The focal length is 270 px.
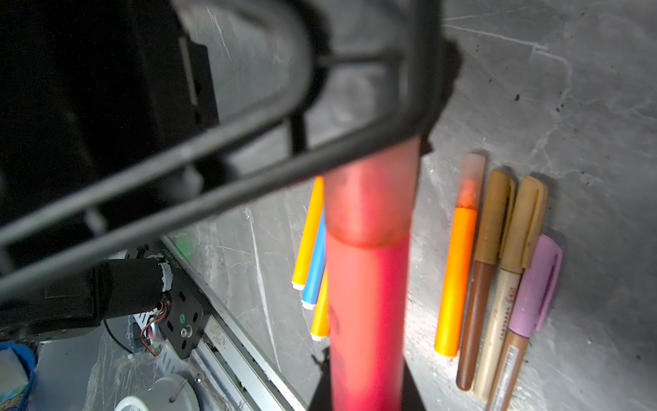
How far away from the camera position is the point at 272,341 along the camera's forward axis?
27.4cm

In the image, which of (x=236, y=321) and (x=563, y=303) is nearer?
(x=563, y=303)

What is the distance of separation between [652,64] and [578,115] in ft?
0.135

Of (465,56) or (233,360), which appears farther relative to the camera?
(233,360)

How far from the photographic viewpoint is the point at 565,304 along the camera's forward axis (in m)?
0.147

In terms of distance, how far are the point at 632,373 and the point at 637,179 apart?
3.91 inches

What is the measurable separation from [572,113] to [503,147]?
4.1 cm

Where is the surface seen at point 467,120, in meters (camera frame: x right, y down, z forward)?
(0.102, -0.058, 0.192)

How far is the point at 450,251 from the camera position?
0.587ft

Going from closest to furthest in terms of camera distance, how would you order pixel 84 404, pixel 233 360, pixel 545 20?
pixel 545 20
pixel 233 360
pixel 84 404

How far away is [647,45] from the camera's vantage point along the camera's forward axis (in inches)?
5.46

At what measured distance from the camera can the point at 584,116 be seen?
15.2 cm

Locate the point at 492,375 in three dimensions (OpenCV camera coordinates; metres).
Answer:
(0.103, 0.100, 0.158)

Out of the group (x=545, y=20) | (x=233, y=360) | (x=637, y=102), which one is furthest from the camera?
(x=233, y=360)

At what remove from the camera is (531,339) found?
15.5 centimetres

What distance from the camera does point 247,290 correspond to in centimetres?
30.1

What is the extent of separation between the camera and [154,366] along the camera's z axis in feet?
1.225

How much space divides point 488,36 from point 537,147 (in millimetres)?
86

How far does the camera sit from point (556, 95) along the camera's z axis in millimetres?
162

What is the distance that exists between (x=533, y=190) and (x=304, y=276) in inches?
7.19

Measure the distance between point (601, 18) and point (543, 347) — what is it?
192 millimetres

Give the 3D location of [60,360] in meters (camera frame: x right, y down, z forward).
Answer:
(-0.477, 0.260, 0.541)

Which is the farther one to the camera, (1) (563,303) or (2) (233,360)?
(2) (233,360)
